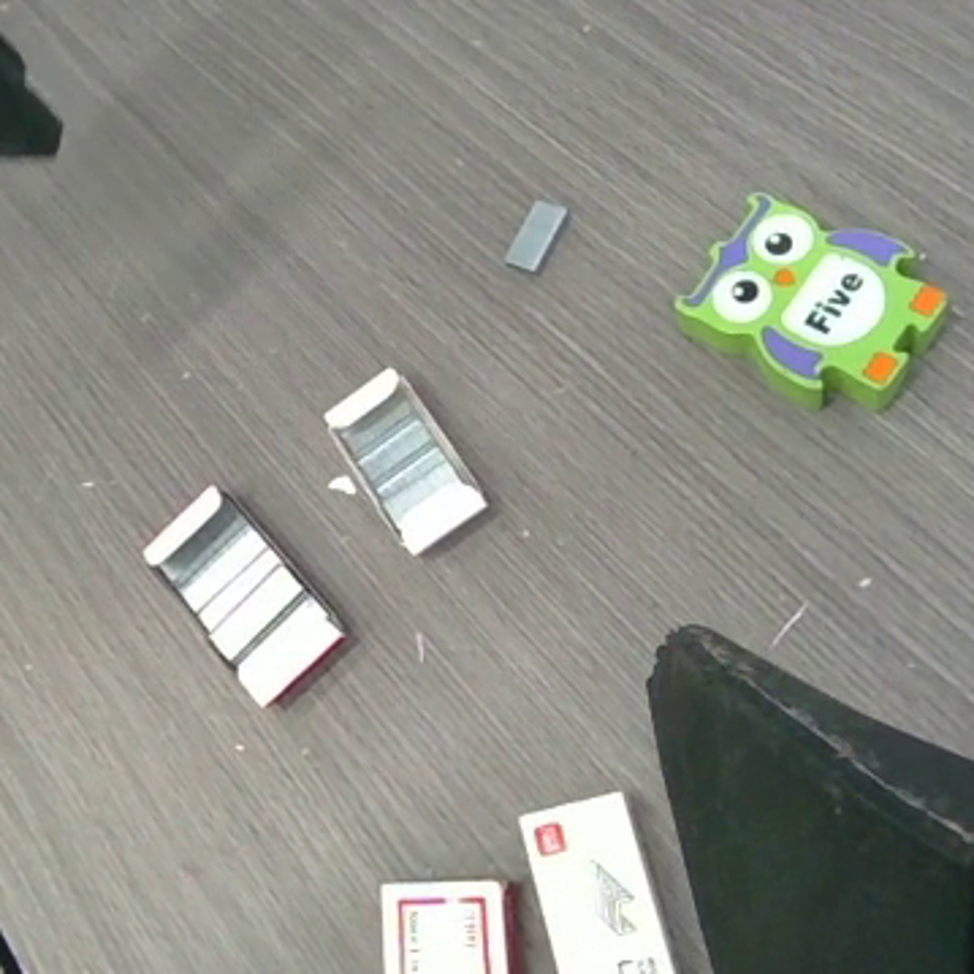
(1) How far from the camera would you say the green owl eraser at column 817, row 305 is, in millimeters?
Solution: Approximately 360 millimeters
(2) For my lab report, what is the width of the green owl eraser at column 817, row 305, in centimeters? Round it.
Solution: Approximately 7 centimeters
